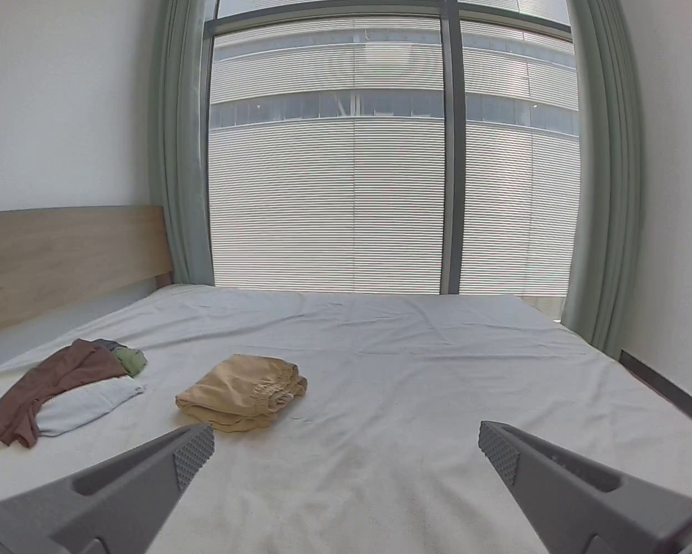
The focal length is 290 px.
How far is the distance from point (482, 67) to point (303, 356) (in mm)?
1686

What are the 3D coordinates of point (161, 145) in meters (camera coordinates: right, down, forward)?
(-1.042, -0.746, 1.365)

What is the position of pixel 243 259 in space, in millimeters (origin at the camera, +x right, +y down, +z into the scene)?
(-597, -104, 1614)

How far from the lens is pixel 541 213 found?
135.2cm

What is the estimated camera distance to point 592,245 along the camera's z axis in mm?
1220

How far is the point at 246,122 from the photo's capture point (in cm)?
149.0

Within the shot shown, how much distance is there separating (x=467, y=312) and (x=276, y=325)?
2.573 ft

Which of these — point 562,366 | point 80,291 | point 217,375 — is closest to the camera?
point 217,375

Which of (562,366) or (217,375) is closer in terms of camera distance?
(217,375)

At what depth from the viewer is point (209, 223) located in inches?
63.10

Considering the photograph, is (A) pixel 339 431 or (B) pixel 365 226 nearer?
(A) pixel 339 431

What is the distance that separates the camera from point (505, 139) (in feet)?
4.312

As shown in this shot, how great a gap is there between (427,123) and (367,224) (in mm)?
656

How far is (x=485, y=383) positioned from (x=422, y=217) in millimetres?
1064

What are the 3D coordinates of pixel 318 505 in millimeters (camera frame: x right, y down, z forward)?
(-39, 328, 343)

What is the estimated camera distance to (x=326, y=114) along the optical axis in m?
1.447

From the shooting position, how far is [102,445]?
1.287ft

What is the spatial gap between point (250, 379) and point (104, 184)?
4.216ft

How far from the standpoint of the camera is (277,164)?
4.961 feet

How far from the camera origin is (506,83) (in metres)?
1.264

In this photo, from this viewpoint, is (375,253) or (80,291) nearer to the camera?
(80,291)

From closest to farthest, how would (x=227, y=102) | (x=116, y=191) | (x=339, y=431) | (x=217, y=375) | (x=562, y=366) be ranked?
(x=339, y=431) → (x=217, y=375) → (x=562, y=366) → (x=116, y=191) → (x=227, y=102)

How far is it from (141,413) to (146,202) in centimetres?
137.1
